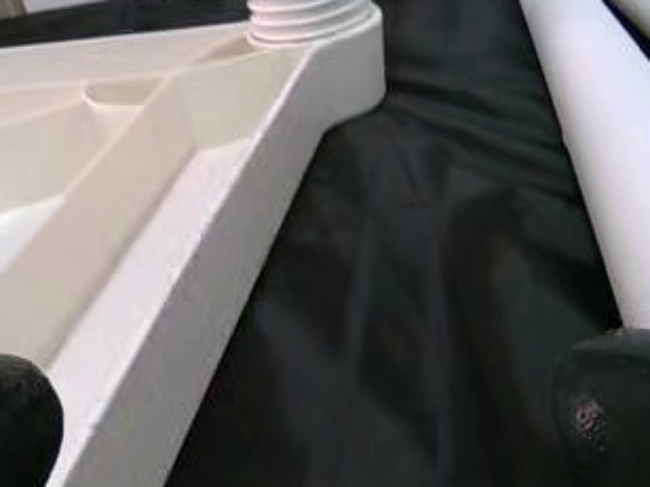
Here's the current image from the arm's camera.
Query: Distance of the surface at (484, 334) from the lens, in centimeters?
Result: 20.4 cm.
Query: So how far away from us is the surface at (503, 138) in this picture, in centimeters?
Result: 30.3 cm.
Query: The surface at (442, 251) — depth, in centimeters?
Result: 24.1 cm.
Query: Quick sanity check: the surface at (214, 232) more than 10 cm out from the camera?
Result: Yes.
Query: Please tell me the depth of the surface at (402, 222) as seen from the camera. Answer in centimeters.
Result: 26.2 cm.
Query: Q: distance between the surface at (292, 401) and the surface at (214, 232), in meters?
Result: 0.043 m.
